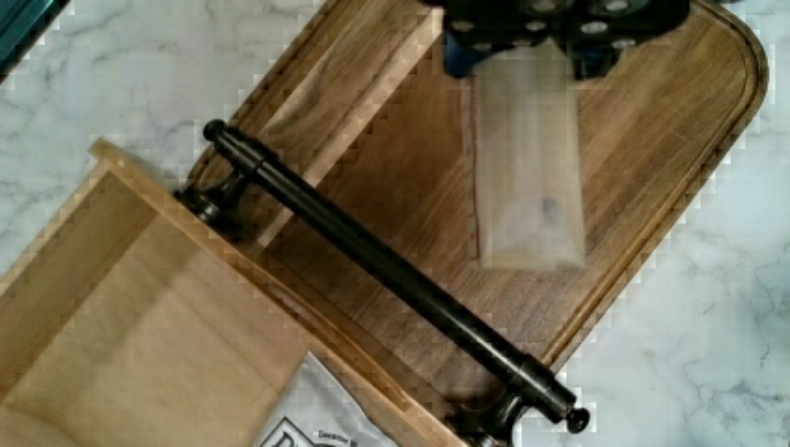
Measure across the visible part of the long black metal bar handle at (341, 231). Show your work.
True size: about 30.8 cm
Opposite edges: (207, 125), (586, 424)
Size in pixels = sqrt((586 - 207)^2 + (424 - 125)^2) = 483 px
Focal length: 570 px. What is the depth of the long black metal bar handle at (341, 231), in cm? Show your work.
Distance = focal length * true size / size in pixels = 570 * 30.8 / 483 = 36.3 cm
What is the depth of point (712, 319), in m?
0.417
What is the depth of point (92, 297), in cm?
44.1
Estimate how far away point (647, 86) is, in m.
0.430
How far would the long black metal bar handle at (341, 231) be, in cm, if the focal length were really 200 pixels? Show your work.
Distance = focal length * true size / size in pixels = 200 * 30.8 / 483 = 12.8 cm
